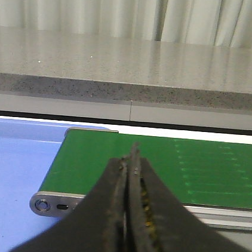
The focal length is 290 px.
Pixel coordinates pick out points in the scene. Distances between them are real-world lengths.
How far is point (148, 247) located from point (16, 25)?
3.873ft

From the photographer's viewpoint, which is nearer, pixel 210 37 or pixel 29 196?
pixel 29 196

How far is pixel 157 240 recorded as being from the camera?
65 mm

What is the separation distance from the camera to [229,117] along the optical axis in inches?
24.77

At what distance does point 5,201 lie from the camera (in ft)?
1.269

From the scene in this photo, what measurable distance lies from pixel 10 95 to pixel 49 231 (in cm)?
59.7

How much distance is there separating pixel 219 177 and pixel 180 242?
0.315 metres

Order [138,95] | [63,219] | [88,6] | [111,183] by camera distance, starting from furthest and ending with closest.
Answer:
1. [88,6]
2. [138,95]
3. [111,183]
4. [63,219]

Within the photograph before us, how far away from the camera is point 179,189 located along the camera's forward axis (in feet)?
1.091

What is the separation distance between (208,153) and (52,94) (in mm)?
346

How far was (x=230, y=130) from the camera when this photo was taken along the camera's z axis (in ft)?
2.116

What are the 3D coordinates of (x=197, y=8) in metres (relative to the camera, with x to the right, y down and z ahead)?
(0.265, -0.438, 1.069)

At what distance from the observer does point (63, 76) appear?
1.957 feet

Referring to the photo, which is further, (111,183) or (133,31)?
(133,31)

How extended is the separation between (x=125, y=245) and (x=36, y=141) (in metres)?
0.474

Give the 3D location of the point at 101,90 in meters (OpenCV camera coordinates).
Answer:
(-0.051, -0.073, 0.598)

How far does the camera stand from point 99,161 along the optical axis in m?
0.370

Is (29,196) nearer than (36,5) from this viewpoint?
Yes

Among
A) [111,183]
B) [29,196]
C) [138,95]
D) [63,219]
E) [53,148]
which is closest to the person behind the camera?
[63,219]

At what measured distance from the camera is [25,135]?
534mm

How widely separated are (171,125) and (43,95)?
0.280 m

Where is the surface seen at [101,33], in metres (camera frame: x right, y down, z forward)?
(-0.095, -0.353, 1.104)

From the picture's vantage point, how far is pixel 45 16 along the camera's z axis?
1075 mm
